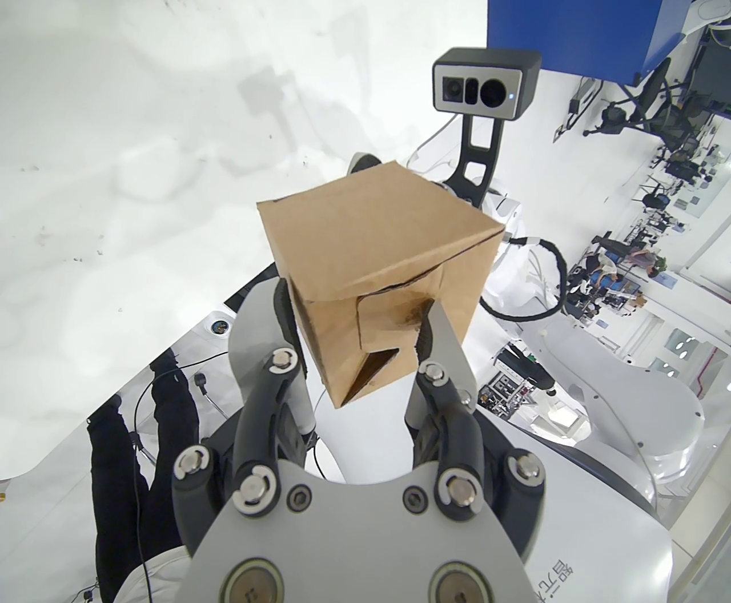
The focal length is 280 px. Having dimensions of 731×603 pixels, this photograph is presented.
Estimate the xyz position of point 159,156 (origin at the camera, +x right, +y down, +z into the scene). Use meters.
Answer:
(-0.195, -0.152, 0.260)

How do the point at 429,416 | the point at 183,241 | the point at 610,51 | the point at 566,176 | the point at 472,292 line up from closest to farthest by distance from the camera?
the point at 429,416, the point at 472,292, the point at 183,241, the point at 610,51, the point at 566,176

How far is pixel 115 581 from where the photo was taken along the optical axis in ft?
1.828

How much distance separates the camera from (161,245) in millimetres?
308

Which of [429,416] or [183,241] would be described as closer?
[429,416]

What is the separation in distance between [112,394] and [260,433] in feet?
1.442

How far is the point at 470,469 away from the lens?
0.062 m

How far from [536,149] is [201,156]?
2.630 metres

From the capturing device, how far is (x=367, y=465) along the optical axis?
0.358 m

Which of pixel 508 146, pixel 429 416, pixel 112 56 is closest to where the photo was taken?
pixel 429 416

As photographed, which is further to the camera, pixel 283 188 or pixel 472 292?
pixel 283 188

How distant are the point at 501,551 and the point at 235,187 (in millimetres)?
375

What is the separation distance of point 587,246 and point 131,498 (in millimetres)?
6848

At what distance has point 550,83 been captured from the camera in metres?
1.690

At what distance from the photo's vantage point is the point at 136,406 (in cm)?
115.3

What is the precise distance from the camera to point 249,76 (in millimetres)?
265

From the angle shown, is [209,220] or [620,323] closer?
[209,220]

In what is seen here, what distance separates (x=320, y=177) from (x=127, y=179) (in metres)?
0.224

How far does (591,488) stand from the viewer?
25.0 cm

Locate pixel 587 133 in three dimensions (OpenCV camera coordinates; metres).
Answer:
(2.219, -1.678, 2.435)

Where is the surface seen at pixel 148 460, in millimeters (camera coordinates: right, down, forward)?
(-1016, 742, 1276)

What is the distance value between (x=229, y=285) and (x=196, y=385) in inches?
46.94

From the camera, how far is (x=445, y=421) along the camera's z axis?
0.074m
